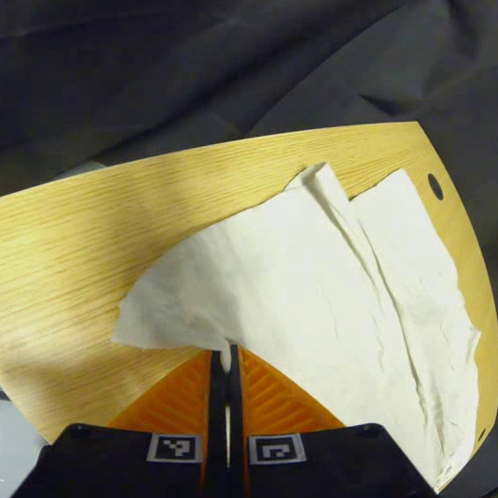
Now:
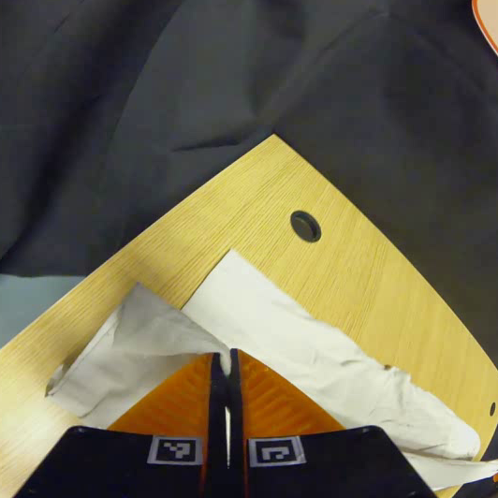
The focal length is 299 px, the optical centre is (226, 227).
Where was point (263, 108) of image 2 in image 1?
[430, 94]
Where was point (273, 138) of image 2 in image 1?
[416, 123]
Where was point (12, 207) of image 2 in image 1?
[183, 93]
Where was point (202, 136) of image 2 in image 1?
[383, 95]
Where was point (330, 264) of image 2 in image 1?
[447, 220]
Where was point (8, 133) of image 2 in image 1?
[241, 27]
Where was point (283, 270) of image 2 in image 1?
[425, 203]
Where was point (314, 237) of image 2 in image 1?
[439, 197]
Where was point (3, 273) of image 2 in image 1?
[106, 164]
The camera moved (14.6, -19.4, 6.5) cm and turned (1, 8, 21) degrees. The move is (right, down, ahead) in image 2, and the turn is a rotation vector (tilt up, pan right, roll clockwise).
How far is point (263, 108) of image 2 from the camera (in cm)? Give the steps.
Same point in image 1: (430, 94)
Lens distortion: too large to triangulate
Estimated depth ≈ 42.0 cm
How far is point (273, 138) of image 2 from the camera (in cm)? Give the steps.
Same point in image 1: (416, 123)
Lens distortion: too large to triangulate
Estimated depth ≈ 53.4 cm
